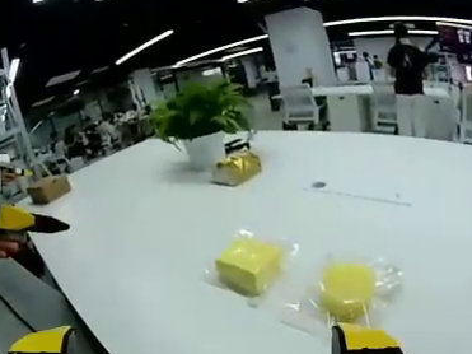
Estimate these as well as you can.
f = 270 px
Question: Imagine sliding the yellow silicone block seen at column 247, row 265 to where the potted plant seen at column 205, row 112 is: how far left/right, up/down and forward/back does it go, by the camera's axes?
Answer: Left 58 mm, then up 421 mm, then forward 482 mm.

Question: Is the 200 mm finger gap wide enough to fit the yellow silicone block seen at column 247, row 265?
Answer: Yep.

